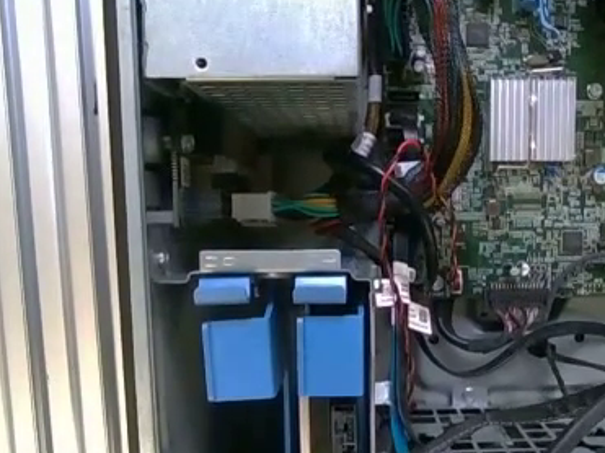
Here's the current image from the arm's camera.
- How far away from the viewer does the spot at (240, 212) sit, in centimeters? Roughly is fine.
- About 26 cm.
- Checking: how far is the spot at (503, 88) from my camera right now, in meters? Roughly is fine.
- About 0.33 m.
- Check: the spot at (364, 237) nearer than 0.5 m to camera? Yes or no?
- Yes.
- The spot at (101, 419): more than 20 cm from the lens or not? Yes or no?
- Yes.
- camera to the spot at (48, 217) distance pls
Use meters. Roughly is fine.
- About 0.36 m.
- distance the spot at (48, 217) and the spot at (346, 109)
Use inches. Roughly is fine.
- About 8 in.
